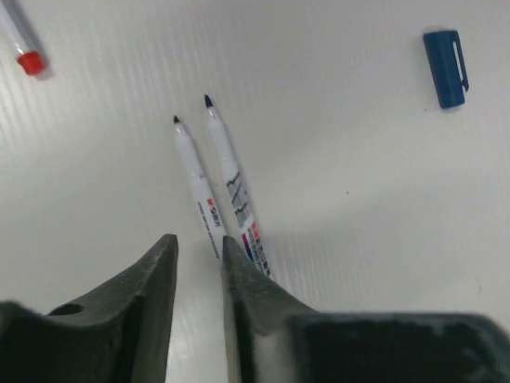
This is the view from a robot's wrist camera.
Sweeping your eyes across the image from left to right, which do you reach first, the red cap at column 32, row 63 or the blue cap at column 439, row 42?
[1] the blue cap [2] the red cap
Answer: 2
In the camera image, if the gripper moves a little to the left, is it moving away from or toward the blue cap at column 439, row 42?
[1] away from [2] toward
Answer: 1
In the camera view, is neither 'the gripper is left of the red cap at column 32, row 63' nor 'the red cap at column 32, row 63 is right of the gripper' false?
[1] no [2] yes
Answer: 1
